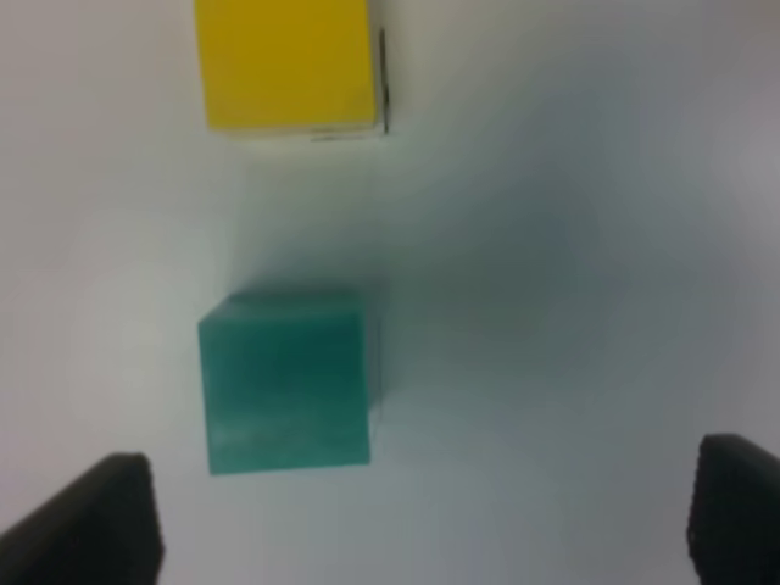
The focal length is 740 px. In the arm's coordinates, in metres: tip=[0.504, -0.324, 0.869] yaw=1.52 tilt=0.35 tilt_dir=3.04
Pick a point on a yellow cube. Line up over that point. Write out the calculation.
Yellow cube: at (287, 61)
Where the gripper would land: (383, 382)
Offset right in the picture: about -0.025 m
Offset up in the picture: about 0.083 m
Picture right, in the arm's axes = (cos(yaw), sin(yaw)) = (cos(1.52), sin(1.52)) = (0.051, 0.999)
Picture up, in the arm's axes = (-sin(yaw), cos(yaw)) = (-0.999, 0.051)
Move = offset right * picture right + offset up * picture up = -0.025 * (0.051, 0.999) + 0.083 * (-0.999, 0.051) = (-0.084, -0.021) m
Target = tip + move = (0.504, -0.324) + (-0.084, -0.021) = (0.420, -0.345) m
Length of the move = sqrt((-0.084)^2 + (-0.021)^2) = 0.087 m
Lined up before moving (within 0.02 m)? 0.087 >= 0.02, so no
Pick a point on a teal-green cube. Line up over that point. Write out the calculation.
Teal-green cube: at (287, 380)
Where the gripper would land: (383, 382)
Offset right in the picture: about -0.025 m
Offset up in the picture: about 0.005 m
Picture right, in the arm's axes = (cos(yaw), sin(yaw)) = (cos(1.52), sin(1.52)) = (0.051, 0.999)
Picture up, in the arm's axes = (-sin(yaw), cos(yaw)) = (-0.999, 0.051)
Move = offset right * picture right + offset up * picture up = -0.025 * (0.051, 0.999) + 0.005 * (-0.999, 0.051) = (-0.006, -0.025) m
Target = tip + move = (0.504, -0.324) + (-0.006, -0.025) = (0.498, -0.349) m
Length of the move = sqrt((-0.006)^2 + (-0.025)^2) = 0.026 m
Lined up before moving (within 0.02 m)? 0.026 >= 0.02, so no
